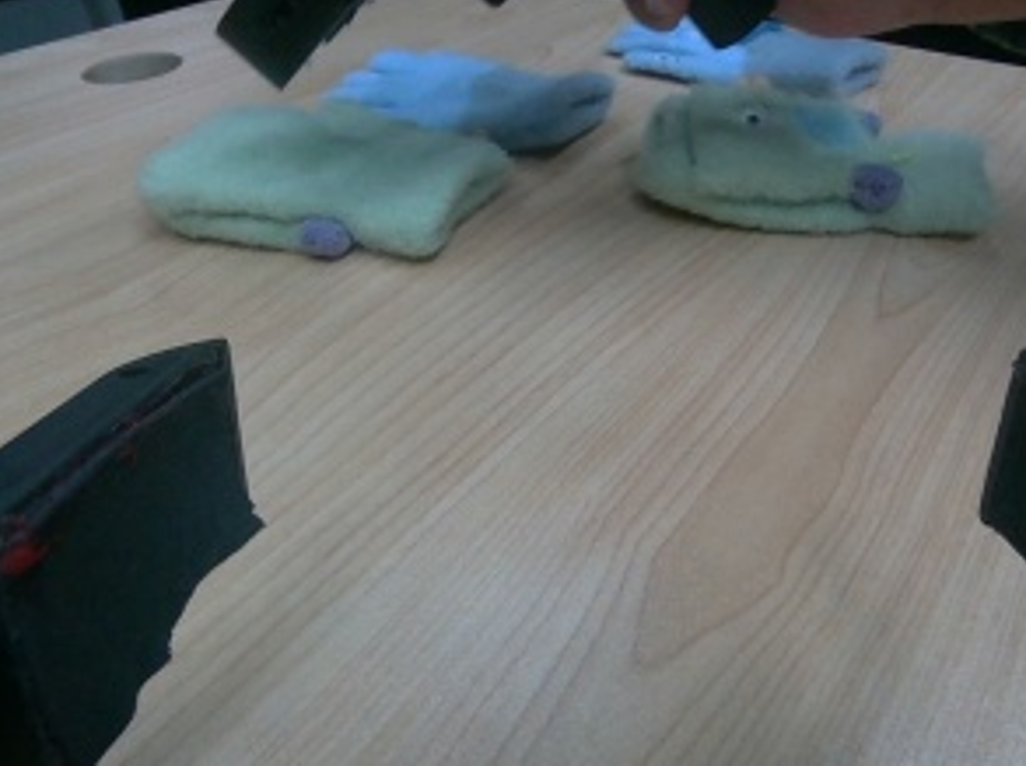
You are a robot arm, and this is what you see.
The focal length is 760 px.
Say the depth of the fuzzy green glove near column 772, row 162. I need it in inches.
=> 9.6 inches from the camera.
What would a ruler say the fuzzy green glove near column 772, row 162 is, lengthwise? I need it in inches.
=> Roughly 4.5 inches at its longest.
